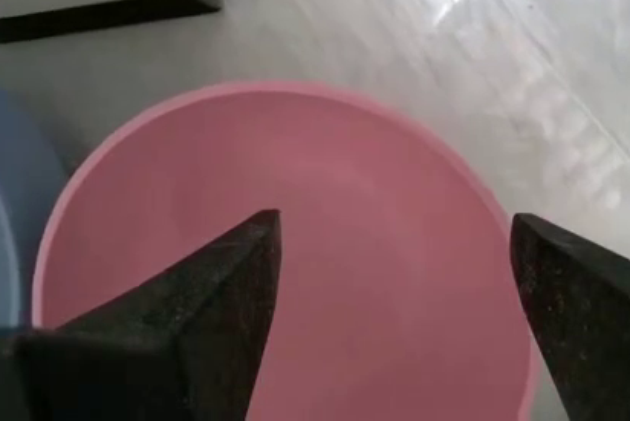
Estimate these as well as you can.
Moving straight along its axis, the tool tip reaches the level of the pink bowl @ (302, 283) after 8.4 cm.
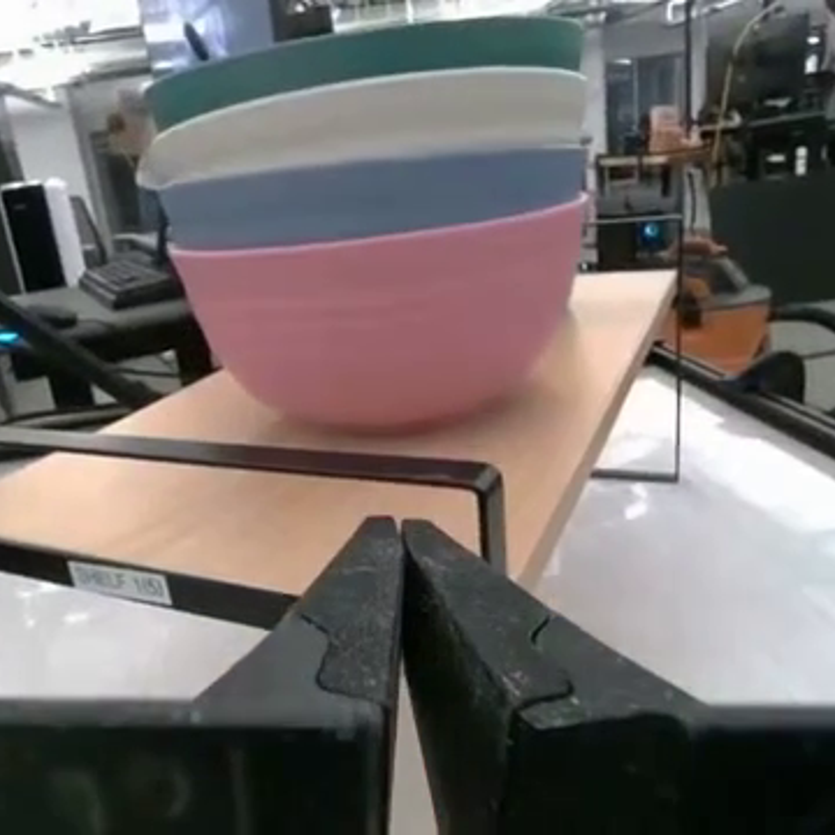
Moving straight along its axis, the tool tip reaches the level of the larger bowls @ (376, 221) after 12.9 cm.
